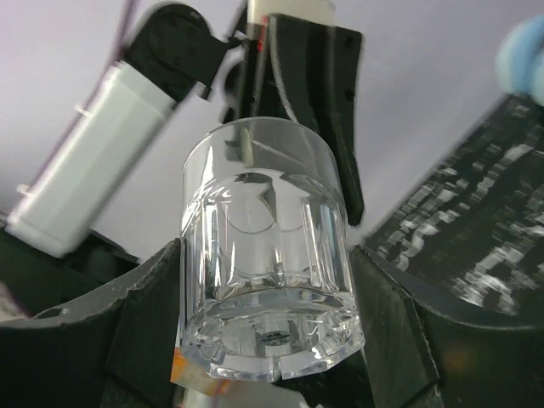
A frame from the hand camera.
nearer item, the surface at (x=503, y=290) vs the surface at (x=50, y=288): surface at (x=50, y=288)
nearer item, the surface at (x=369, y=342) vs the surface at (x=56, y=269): surface at (x=369, y=342)
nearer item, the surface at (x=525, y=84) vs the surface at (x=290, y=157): surface at (x=290, y=157)
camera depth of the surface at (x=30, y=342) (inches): 2.0
